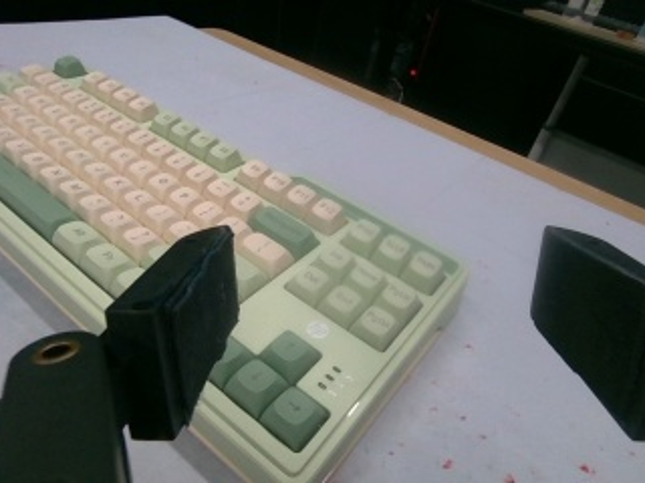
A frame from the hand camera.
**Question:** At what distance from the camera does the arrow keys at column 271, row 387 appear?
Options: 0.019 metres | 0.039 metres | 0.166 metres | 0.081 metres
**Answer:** 0.166 metres

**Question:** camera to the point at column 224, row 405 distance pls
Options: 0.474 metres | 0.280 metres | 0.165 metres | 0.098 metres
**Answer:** 0.165 metres

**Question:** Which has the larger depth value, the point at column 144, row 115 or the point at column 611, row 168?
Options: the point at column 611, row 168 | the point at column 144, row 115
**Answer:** the point at column 611, row 168

